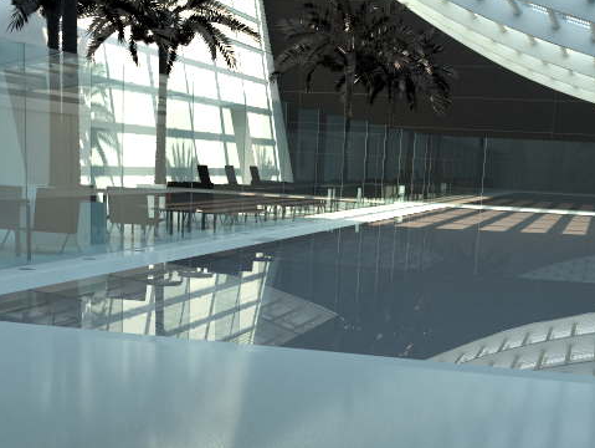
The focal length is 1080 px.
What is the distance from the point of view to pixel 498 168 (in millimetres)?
44229

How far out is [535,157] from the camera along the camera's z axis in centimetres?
4384

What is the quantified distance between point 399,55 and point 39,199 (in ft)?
69.8

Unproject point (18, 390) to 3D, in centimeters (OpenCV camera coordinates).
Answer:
(-172, 101, 660)

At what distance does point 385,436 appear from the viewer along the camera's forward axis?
5.85 m

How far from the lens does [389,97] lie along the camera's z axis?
36.7 metres

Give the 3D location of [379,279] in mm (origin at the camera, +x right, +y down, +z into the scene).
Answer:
(1095, 739, 14588)

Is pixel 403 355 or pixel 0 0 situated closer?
pixel 403 355

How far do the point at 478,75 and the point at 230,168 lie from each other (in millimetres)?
26369

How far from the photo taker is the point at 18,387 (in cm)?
667

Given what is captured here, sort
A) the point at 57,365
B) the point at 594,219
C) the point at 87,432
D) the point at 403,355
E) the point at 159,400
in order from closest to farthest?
1. the point at 87,432
2. the point at 159,400
3. the point at 57,365
4. the point at 403,355
5. the point at 594,219

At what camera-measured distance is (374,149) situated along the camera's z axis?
3407 centimetres

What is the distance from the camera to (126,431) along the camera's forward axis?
571cm

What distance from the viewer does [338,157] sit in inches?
1165

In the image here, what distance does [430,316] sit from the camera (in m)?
11.1

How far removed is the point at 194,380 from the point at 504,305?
6053 mm

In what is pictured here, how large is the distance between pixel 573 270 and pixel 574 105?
28617 mm

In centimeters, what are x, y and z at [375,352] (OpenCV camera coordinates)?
(64, 104, 880)

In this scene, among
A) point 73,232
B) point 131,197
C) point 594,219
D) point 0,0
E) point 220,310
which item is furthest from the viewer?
point 594,219

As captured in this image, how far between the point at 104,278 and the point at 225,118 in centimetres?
802

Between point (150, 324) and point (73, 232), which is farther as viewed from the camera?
point (73, 232)

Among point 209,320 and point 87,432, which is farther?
point 209,320

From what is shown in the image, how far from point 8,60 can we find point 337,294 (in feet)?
15.5
